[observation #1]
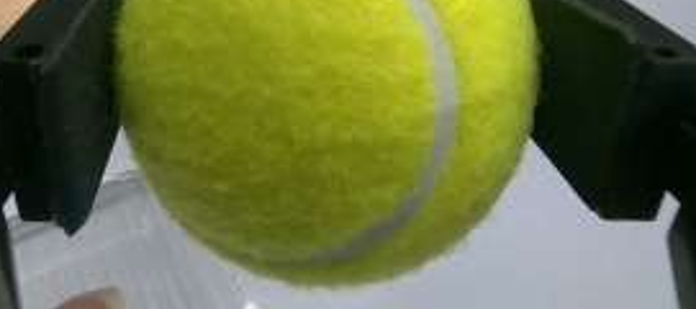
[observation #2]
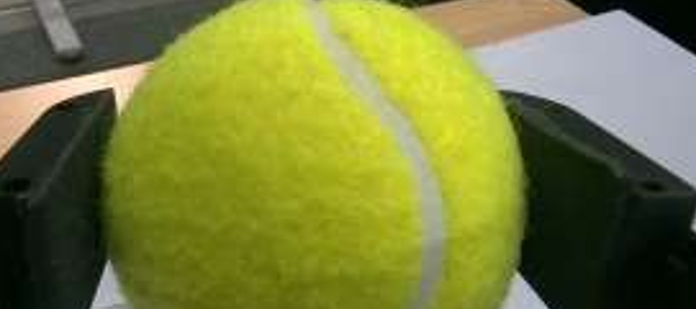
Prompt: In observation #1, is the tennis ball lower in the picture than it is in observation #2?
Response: no

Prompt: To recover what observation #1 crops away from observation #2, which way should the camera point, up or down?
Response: up

